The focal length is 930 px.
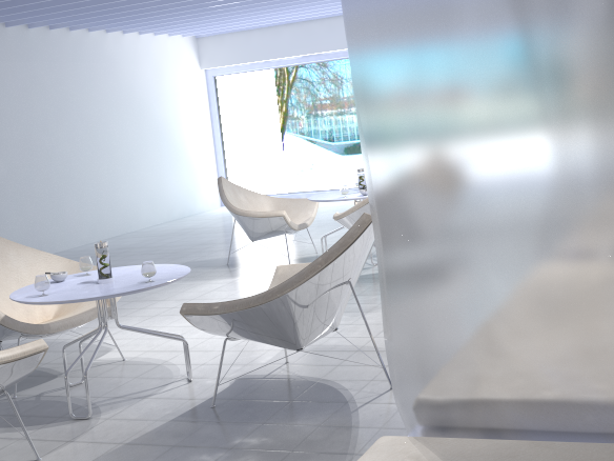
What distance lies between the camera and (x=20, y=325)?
4.58 metres

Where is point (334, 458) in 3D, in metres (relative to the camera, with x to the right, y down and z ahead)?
(0.10, 0.79, 3.31)

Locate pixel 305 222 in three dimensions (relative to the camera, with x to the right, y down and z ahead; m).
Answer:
(-0.01, -0.07, 7.77)

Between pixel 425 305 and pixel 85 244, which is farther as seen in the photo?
pixel 85 244

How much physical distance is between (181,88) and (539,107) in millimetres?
10968

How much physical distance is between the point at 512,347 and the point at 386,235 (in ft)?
1.37

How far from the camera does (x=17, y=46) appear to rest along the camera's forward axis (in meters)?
9.87

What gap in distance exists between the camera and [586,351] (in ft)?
7.38

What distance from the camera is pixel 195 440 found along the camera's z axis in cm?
368

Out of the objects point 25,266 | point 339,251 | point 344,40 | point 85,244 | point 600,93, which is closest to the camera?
point 600,93

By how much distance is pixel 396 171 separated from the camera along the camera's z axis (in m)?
2.37

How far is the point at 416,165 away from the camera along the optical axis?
7.67ft

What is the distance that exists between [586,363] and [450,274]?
1.27ft

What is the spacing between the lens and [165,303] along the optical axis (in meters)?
6.58

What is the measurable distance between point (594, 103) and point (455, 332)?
0.67m

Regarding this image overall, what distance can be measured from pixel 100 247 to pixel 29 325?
637mm

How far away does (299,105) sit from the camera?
14664 mm

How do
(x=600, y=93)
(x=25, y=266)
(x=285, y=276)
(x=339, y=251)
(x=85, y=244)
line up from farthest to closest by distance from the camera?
(x=85, y=244), (x=25, y=266), (x=285, y=276), (x=339, y=251), (x=600, y=93)

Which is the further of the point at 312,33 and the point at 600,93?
the point at 312,33

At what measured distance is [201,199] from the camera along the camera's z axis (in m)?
13.1

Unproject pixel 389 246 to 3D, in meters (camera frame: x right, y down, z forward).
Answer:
(0.21, 0.04, 2.41)

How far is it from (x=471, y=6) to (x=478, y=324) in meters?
0.78

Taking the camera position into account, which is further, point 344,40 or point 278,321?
point 344,40
